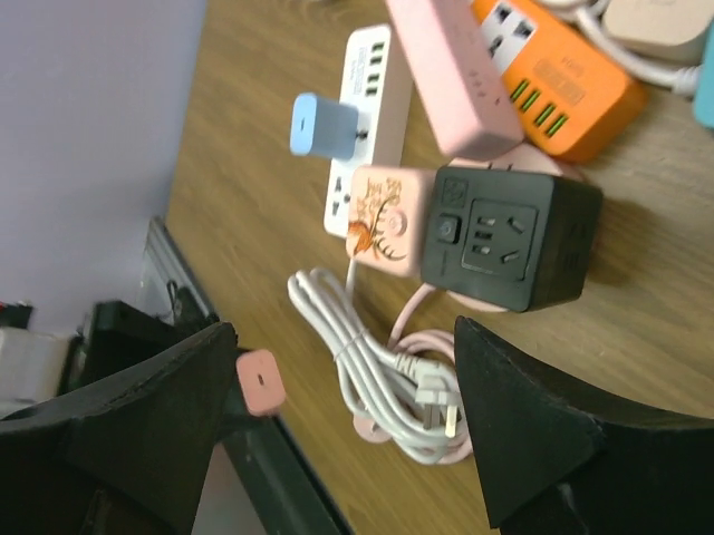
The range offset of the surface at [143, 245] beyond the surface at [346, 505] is 40.7 centimeters.
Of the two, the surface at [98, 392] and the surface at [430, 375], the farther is the surface at [430, 375].
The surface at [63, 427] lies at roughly 6.7 centimeters from the camera.
